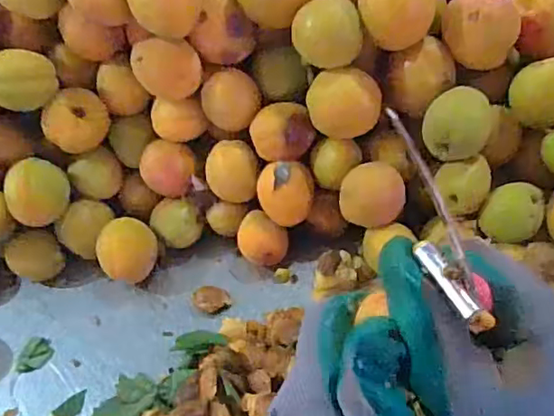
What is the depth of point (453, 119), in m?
0.35
